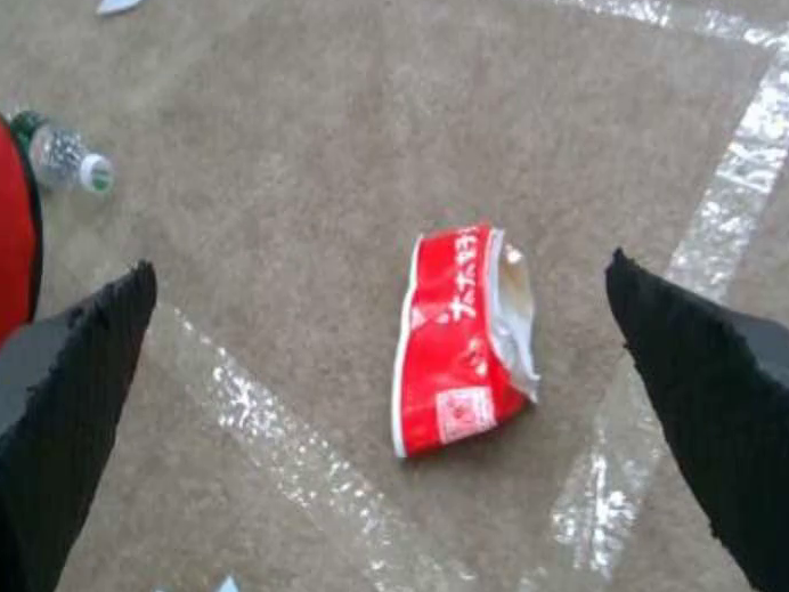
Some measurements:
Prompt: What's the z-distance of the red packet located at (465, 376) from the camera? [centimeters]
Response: 36.8 centimetres

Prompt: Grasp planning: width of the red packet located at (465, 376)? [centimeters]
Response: 9.2 centimetres

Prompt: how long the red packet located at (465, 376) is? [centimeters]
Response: 14.4 centimetres

